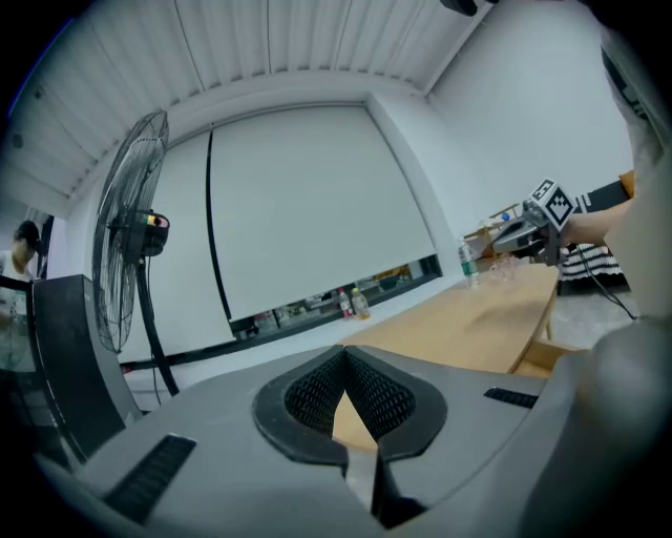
Is it more than 50 centimeters from the camera to the surface at (269, 242)? (Y/N)
Y
What distance separates the surface at (215, 373) from the camera? [cm]
74.2
How much is the distance from the surface at (312, 333) to the surface at (309, 288)? [cm]
31.6
